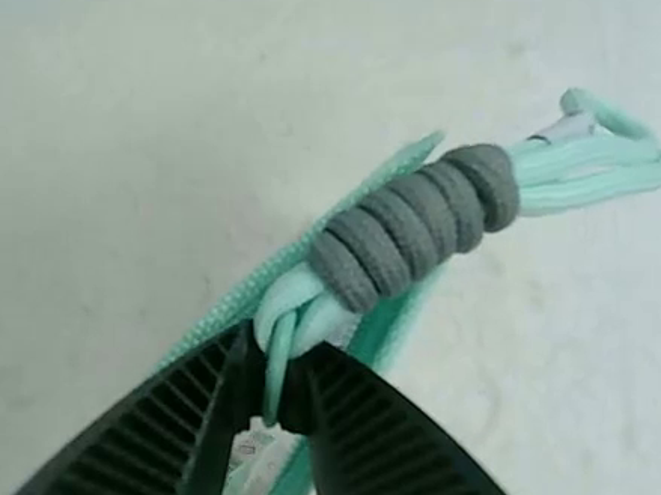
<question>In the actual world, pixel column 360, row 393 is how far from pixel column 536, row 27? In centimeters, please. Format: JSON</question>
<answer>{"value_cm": 31.1}</answer>
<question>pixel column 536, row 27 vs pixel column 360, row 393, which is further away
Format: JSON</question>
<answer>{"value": "pixel column 536, row 27"}</answer>
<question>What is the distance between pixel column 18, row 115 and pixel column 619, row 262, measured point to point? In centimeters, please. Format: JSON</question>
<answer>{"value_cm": 32.5}</answer>
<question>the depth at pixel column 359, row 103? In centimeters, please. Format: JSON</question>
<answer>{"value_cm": 36.9}</answer>
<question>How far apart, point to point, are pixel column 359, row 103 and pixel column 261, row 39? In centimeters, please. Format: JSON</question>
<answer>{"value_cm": 6.6}</answer>
